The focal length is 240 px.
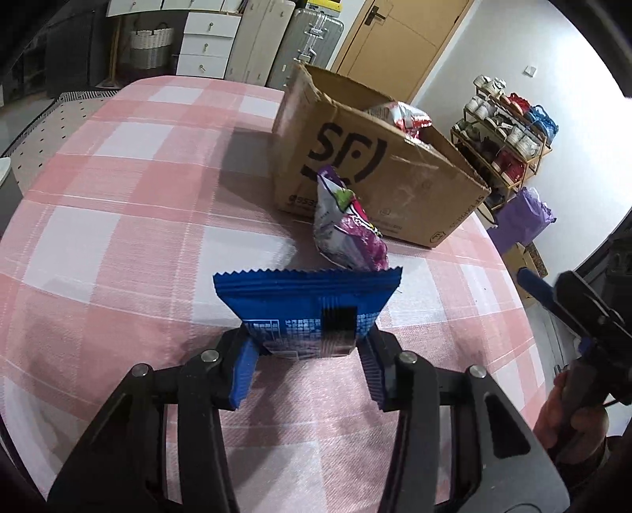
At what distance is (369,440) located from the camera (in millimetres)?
124

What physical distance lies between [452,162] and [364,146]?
0.175 m

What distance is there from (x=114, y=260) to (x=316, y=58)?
234.4 centimetres

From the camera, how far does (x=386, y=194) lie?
0.197 metres

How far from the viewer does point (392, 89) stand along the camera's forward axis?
2553 millimetres

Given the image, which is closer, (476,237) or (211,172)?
(211,172)

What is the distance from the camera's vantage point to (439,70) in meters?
2.290

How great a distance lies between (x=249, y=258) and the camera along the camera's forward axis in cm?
19.2

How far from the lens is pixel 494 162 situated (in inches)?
59.74

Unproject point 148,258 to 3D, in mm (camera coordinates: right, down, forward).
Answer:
(-121, 6, 154)

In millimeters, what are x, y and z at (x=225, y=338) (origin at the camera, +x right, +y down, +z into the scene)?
(-34, 36, 90)

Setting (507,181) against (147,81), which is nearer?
(147,81)

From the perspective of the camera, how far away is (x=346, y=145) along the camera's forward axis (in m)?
0.158

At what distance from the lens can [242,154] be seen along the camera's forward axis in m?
0.273

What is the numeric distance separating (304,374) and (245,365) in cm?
7.2

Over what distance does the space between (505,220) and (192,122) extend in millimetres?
1979

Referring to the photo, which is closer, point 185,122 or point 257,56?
point 185,122

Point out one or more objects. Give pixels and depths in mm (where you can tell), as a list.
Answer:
- open cardboard box (395, 174): 180 mm
- pink checked tablecloth (118, 221): 160 mm
- purple snack bag (347, 225)
- shoe rack (505, 134): 1326 mm
- blue snack packet (308, 300): 80 mm
